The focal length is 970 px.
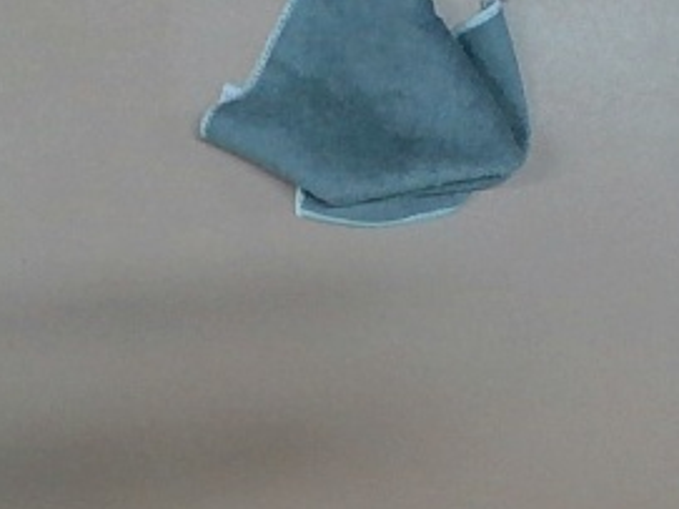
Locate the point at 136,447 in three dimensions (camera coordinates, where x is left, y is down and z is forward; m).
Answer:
(0.137, 0.131, 0.656)

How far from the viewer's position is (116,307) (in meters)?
0.645

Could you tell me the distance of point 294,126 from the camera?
0.612 metres

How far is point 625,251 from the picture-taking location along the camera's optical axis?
24.36 inches

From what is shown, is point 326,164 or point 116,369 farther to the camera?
point 116,369

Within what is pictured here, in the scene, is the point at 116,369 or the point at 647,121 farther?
the point at 116,369

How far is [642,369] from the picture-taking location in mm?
626

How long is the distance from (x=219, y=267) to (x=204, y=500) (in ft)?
0.527

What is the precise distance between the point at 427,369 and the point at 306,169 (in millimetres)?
153

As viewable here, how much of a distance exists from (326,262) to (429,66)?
13.9 cm

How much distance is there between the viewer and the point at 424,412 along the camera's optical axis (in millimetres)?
640

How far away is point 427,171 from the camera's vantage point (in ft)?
1.991

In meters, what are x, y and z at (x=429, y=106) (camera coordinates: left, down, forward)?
(-0.057, -0.091, 0.607)

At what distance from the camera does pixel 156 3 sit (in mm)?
621

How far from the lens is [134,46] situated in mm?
625

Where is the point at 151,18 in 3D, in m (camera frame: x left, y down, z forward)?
(0.116, -0.146, 0.622)

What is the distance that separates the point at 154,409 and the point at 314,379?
110 millimetres

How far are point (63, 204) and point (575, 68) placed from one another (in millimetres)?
337

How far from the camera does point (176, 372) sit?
64.8cm

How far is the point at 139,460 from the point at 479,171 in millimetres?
298
